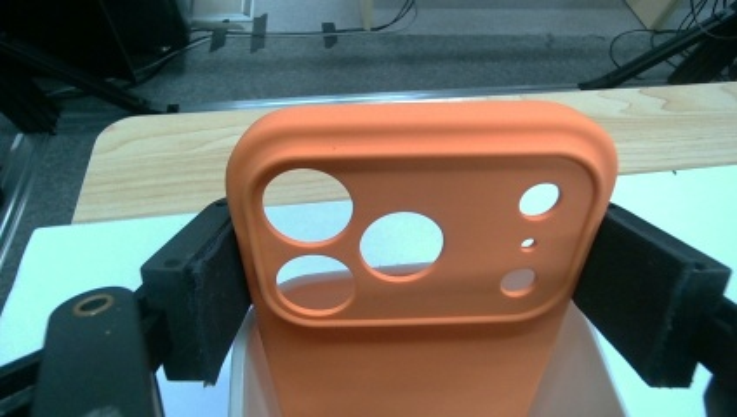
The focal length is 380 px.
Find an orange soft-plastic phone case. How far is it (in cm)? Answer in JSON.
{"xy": [431, 346], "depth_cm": 8.3}
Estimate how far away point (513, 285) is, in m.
0.08
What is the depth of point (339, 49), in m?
1.39
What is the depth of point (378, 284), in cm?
7.3
